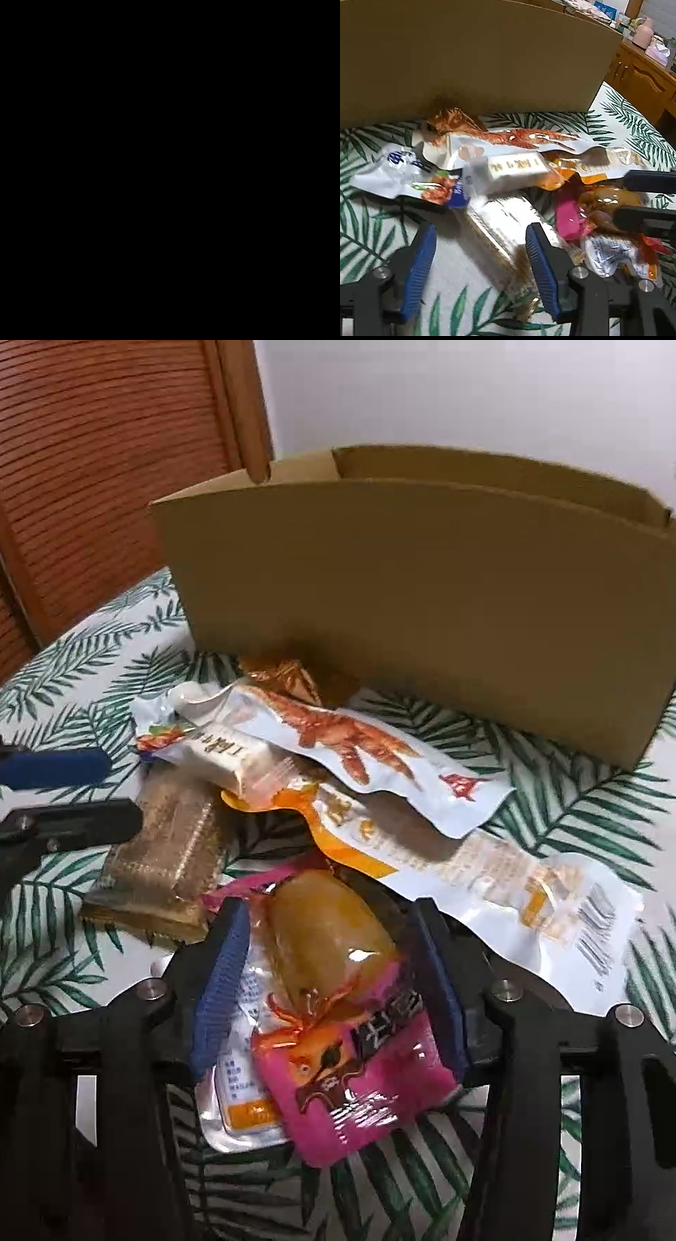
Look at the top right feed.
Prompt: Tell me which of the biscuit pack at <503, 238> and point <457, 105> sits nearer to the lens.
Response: the biscuit pack at <503, 238>

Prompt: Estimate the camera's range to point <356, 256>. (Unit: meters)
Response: 0.115m

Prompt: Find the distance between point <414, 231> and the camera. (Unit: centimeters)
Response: 13.9cm

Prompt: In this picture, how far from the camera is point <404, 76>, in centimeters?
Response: 16.7cm

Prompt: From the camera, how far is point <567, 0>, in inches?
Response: 56.6in

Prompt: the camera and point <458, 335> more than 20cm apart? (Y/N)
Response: N

